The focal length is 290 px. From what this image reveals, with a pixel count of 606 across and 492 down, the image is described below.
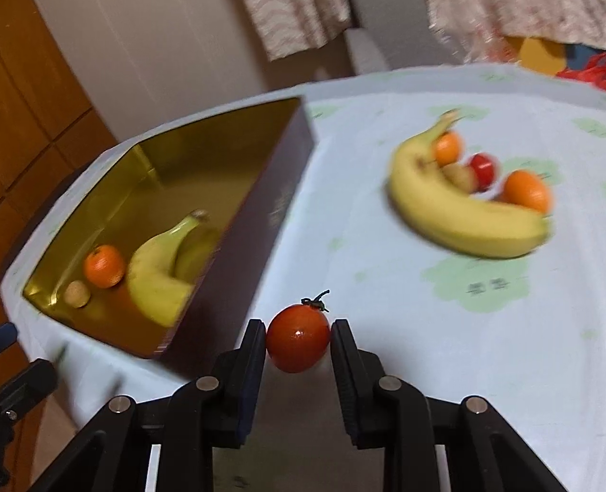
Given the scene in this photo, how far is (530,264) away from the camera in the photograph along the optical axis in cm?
13.6

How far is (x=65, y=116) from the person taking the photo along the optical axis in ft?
3.509

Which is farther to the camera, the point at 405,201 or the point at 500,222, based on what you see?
the point at 405,201

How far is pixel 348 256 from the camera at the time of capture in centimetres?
18.5

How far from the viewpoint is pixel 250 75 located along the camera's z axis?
115.6 cm

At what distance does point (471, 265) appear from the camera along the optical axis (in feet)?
0.499

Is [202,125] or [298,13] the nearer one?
[202,125]

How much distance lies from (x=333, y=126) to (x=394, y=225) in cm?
17.4

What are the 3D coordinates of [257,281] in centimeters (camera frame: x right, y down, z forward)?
(-2.9, 2.3, 18.6)

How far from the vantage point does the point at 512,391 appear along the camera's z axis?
9.9 centimetres

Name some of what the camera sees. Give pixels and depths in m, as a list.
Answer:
- tomato (297,339): 0.106 m
- tray (251,251): 0.177 m

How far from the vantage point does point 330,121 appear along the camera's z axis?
0.323 m

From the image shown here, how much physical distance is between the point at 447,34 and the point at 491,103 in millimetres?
446

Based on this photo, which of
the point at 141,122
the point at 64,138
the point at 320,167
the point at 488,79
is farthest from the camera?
the point at 141,122

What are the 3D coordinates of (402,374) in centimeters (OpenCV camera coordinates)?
(4.8, 6.2, 12.5)

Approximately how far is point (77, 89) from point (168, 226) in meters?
1.680

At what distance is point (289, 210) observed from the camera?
233mm

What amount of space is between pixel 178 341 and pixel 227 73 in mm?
1364
